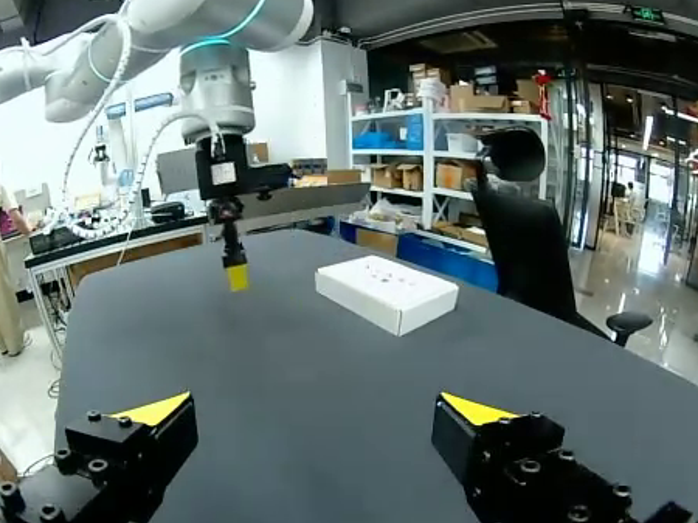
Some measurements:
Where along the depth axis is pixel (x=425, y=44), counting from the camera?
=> 11.9 feet
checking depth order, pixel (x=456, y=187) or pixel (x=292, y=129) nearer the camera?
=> pixel (x=456, y=187)
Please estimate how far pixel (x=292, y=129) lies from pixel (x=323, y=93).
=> 1.9 feet
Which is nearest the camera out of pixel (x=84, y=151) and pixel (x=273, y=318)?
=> pixel (x=273, y=318)
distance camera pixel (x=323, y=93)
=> 11.6 feet
